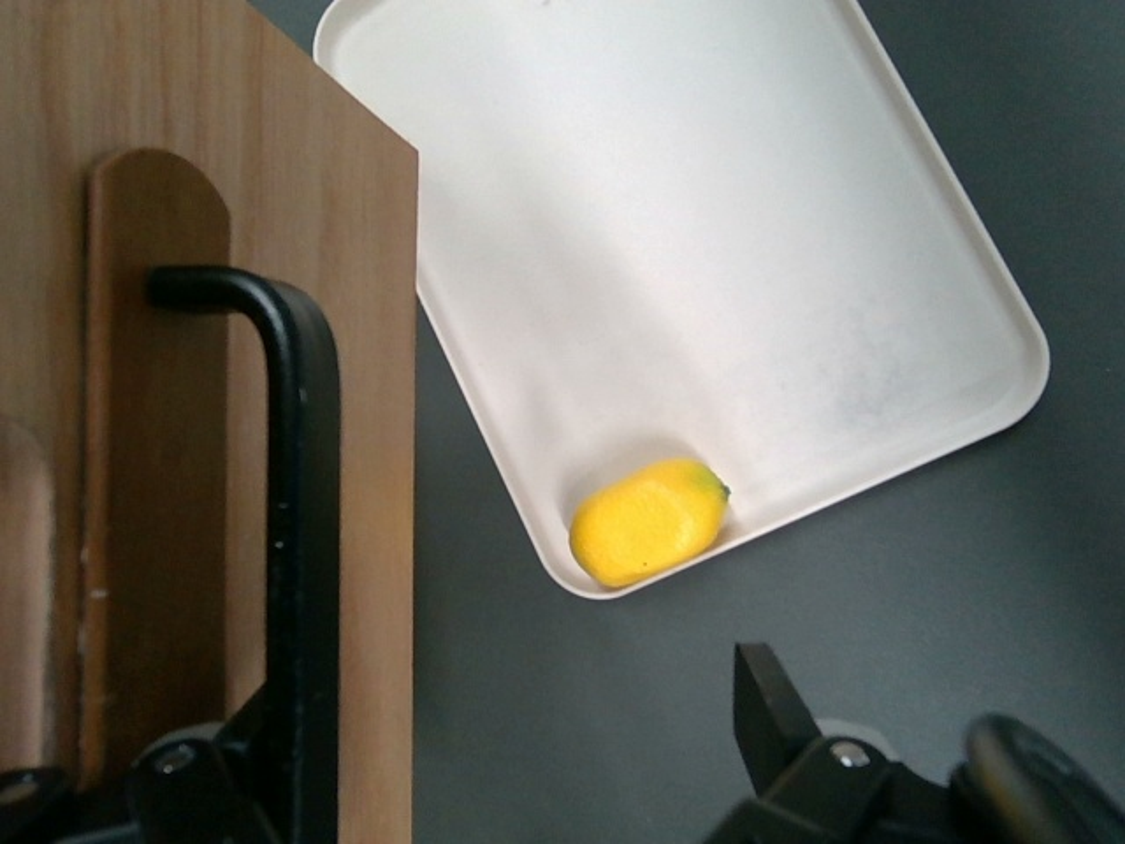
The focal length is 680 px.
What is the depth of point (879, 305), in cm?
33.4
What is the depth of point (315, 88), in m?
0.183
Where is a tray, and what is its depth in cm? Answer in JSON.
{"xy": [705, 245], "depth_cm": 35.5}
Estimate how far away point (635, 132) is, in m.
0.362
